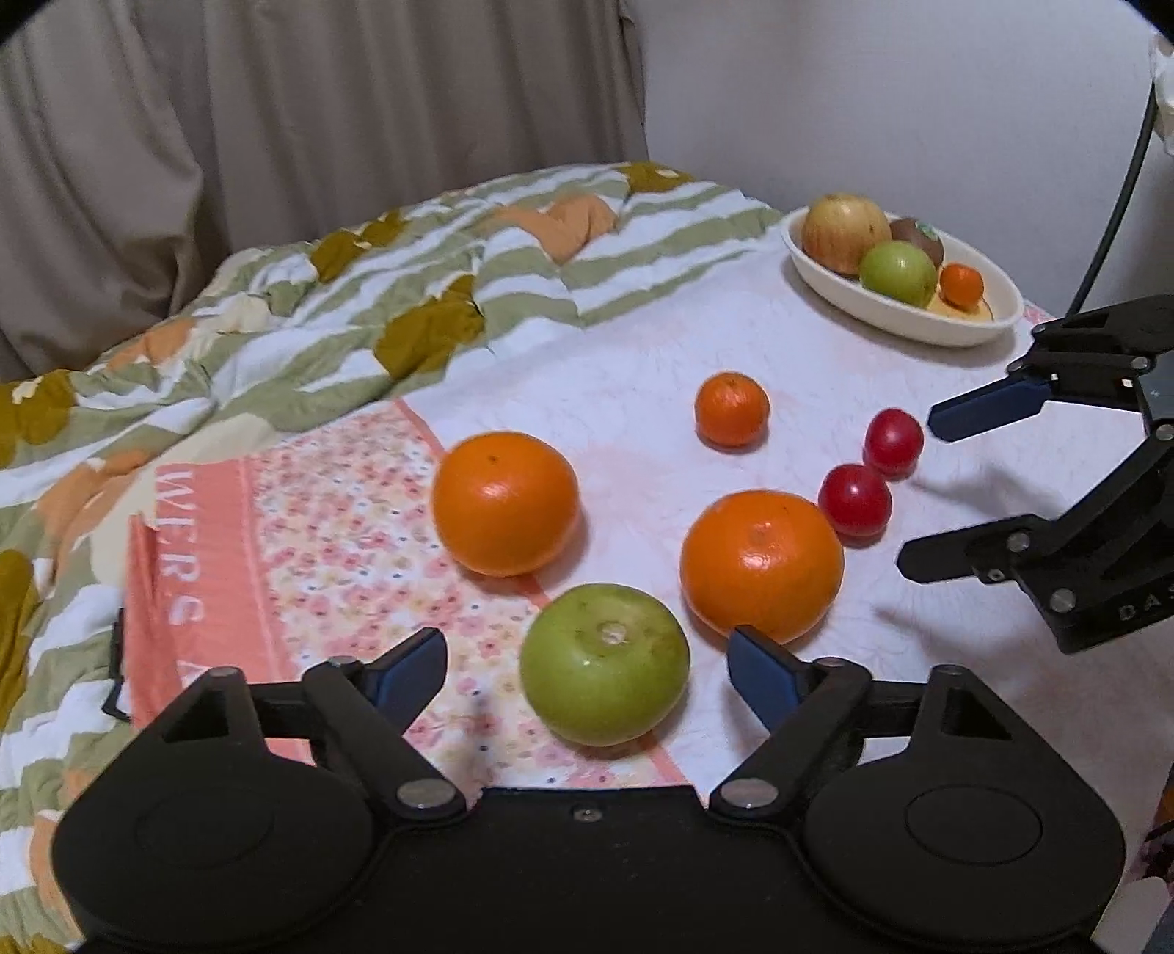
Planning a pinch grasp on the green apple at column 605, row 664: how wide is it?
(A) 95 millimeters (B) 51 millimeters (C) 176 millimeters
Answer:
B
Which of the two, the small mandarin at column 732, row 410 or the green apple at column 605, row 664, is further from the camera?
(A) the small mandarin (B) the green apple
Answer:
A
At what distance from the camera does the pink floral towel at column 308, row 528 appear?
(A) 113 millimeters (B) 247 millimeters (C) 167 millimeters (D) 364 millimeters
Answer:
B
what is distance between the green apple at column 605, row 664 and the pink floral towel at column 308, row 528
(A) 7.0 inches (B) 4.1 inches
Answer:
A
